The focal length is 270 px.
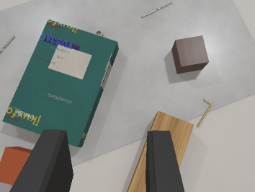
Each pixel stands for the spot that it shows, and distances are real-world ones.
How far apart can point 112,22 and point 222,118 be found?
9.80 inches

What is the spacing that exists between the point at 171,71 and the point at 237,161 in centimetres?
18.0

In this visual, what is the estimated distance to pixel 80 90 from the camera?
16.14 inches

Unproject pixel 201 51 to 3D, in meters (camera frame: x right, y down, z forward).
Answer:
(0.116, -0.069, 0.404)

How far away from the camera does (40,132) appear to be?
40.1 centimetres

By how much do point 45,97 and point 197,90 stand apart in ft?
0.799

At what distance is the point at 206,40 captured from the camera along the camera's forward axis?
0.454 meters

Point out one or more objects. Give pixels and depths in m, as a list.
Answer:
- block (138,180): 0.373 m
- hex key (205,113): 0.429 m
- book (63,82): 0.413 m

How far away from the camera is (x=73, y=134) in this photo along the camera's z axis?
1.308ft

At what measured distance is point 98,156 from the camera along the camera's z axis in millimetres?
427

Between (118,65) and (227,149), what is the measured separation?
0.226 meters

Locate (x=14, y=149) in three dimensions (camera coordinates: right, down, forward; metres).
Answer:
(-0.158, 0.074, 0.389)

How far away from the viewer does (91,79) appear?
16.24 inches

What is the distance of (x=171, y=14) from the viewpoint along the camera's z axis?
18.27 inches

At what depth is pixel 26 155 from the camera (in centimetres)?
38.4
